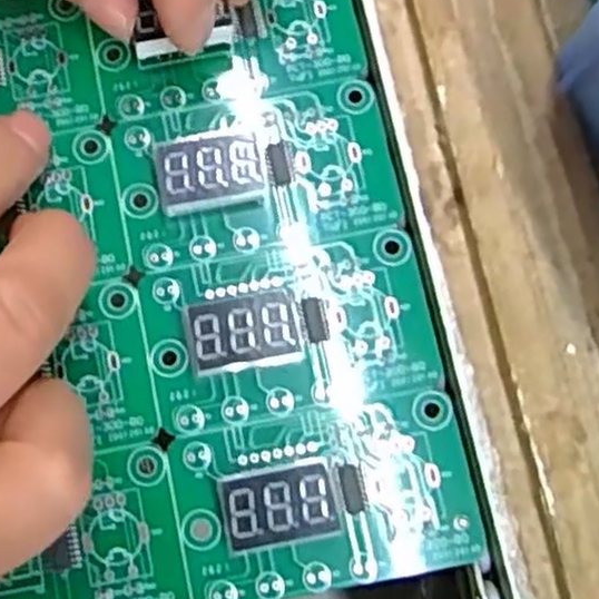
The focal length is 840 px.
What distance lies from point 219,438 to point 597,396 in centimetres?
7.8

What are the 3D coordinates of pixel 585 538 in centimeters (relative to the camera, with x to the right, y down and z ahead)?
(5.5, 4.7, 17.5)

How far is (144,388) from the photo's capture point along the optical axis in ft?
0.60

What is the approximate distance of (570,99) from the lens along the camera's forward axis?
0.19 meters

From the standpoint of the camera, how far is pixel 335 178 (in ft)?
0.64

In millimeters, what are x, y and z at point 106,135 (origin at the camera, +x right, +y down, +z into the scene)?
(-45, -38, 191)

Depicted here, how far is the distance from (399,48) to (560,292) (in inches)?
2.55

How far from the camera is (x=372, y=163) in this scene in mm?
195

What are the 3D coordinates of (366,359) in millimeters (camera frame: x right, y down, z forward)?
(14, 13, 187)

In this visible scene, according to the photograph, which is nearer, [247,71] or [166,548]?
[166,548]

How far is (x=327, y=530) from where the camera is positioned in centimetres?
17.3

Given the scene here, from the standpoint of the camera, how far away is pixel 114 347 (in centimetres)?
18.2

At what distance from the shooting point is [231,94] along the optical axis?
0.20 meters

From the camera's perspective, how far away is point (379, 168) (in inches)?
7.68

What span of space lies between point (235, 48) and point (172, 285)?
0.06 metres

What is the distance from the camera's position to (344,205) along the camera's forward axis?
0.19m

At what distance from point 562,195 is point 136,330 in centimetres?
9.6

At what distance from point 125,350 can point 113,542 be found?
0.133ft
